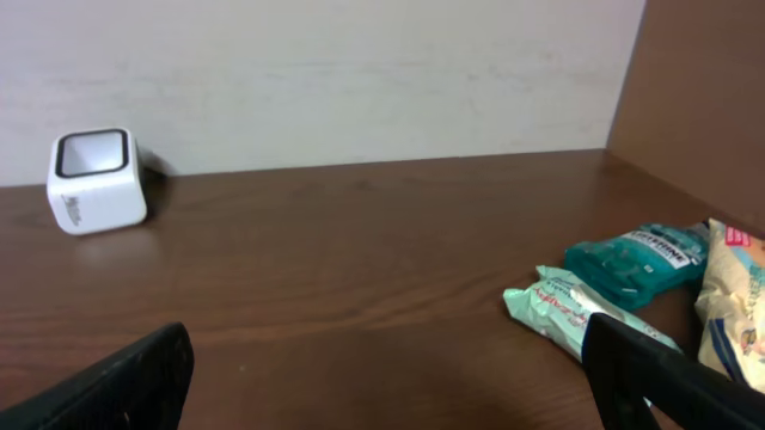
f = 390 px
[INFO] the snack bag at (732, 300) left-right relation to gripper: right
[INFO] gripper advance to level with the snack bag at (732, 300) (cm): 17.3
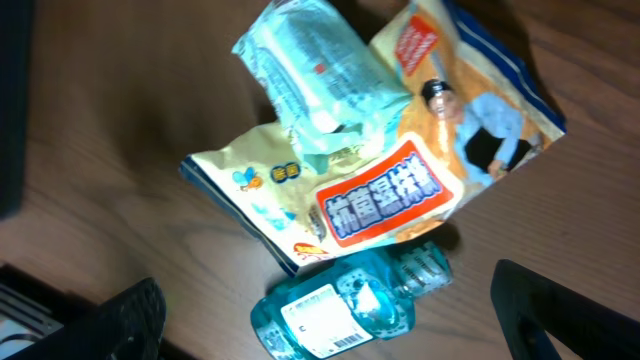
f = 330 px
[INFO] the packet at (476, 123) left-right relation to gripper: right
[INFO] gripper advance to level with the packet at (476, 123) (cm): 9.9
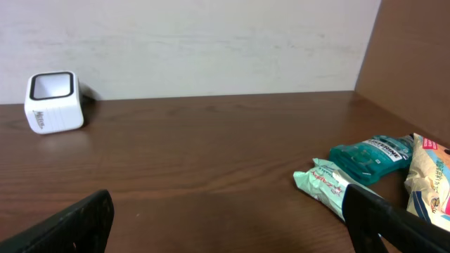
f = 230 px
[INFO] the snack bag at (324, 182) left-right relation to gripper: right
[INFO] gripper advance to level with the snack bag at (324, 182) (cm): 17.7
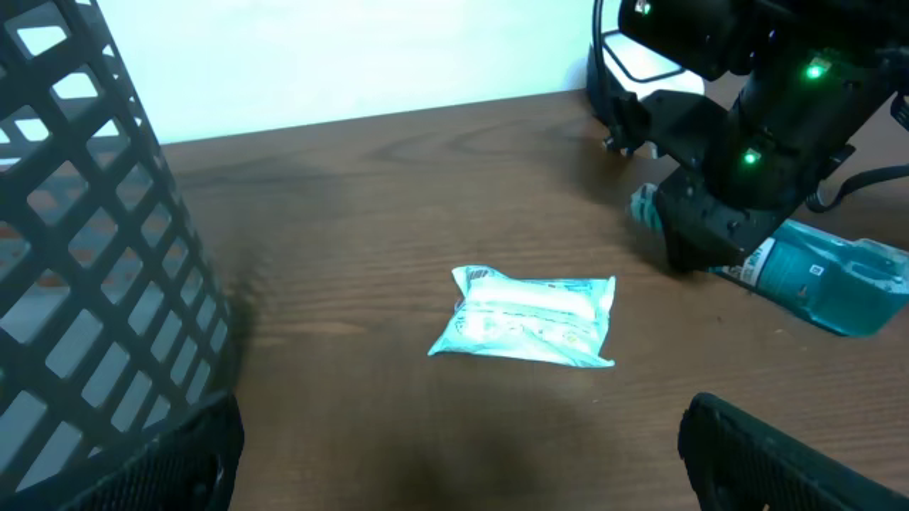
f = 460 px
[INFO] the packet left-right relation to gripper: right
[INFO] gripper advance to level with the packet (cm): 19.6
